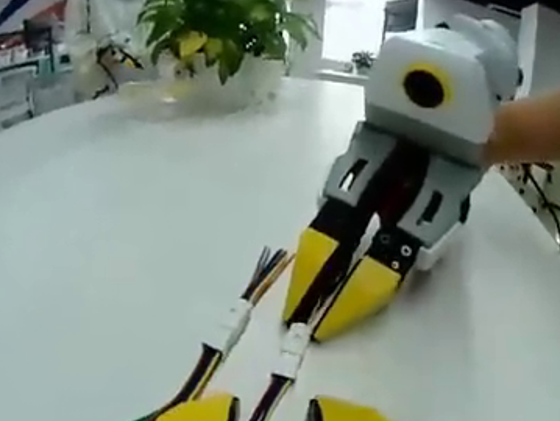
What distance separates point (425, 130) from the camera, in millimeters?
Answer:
About 169mm.
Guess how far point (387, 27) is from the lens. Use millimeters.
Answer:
About 2613mm.
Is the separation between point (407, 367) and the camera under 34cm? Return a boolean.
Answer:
True
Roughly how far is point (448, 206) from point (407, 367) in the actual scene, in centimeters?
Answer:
About 9cm.
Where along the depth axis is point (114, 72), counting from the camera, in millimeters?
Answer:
About 1110mm.
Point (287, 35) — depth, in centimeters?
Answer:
About 65cm.
